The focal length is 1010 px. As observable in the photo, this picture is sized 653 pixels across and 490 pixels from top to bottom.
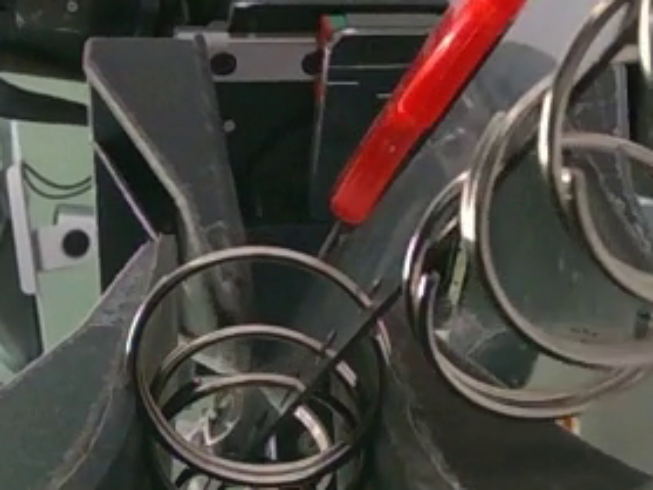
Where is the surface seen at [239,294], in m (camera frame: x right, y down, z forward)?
(-0.013, 0.007, 0.145)

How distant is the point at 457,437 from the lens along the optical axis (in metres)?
0.081

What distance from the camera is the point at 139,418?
0.092m

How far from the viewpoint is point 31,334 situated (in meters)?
0.626

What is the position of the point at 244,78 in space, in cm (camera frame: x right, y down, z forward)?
(-1.8, -3.6, 21.4)

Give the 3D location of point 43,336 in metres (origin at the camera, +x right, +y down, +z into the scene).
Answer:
(-0.176, 0.056, 0.624)

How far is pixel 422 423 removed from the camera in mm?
84

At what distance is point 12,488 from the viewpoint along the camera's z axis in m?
0.065

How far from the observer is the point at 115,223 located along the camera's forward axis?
21.2 centimetres

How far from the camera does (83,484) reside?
67 millimetres

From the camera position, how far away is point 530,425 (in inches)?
3.32

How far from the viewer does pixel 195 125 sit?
6.92 inches
